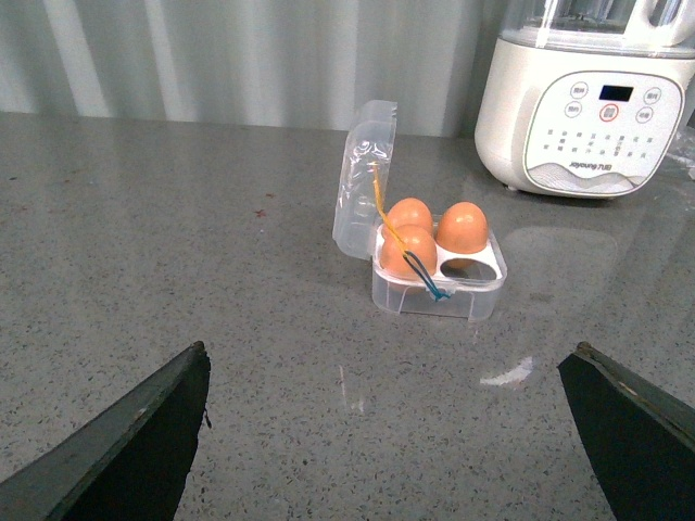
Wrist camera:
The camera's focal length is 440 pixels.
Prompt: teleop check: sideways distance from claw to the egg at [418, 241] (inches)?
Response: 1.7 in right

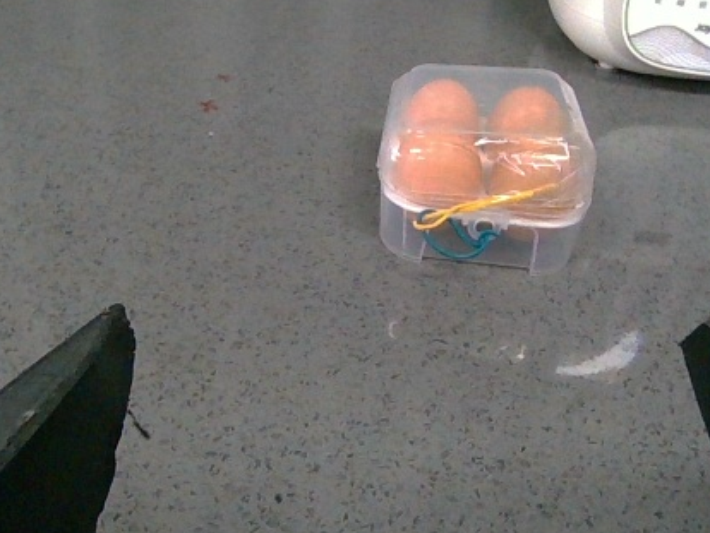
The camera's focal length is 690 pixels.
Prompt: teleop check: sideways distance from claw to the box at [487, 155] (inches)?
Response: 2.2 in right

